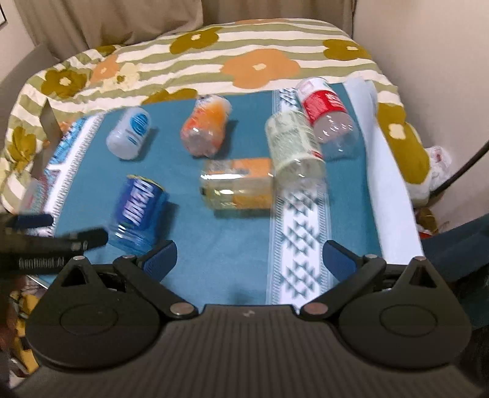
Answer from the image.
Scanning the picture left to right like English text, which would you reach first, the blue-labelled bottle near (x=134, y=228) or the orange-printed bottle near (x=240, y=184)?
The blue-labelled bottle.

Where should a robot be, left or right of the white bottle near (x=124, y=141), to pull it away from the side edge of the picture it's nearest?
Right.

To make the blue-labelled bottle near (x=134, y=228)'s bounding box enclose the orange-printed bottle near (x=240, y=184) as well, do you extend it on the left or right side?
Right.

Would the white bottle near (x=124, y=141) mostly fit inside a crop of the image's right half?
No.

